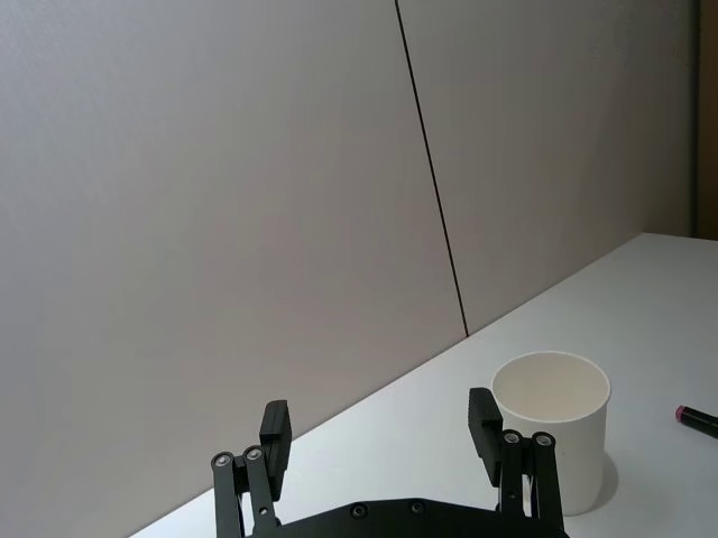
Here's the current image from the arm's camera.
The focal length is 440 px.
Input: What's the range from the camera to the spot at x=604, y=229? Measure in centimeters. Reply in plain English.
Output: The depth of the spot at x=604, y=229 is 74.3 cm.
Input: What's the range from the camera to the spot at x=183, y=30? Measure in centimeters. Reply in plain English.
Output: The depth of the spot at x=183, y=30 is 40.3 cm.
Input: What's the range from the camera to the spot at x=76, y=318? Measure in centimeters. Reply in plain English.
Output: The depth of the spot at x=76, y=318 is 40.6 cm.
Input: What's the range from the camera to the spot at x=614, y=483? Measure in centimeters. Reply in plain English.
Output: The depth of the spot at x=614, y=483 is 36.9 cm.
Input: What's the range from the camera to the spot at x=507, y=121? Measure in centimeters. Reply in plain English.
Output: The depth of the spot at x=507, y=121 is 60.0 cm.
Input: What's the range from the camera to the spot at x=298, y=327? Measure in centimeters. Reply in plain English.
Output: The depth of the spot at x=298, y=327 is 51.6 cm.
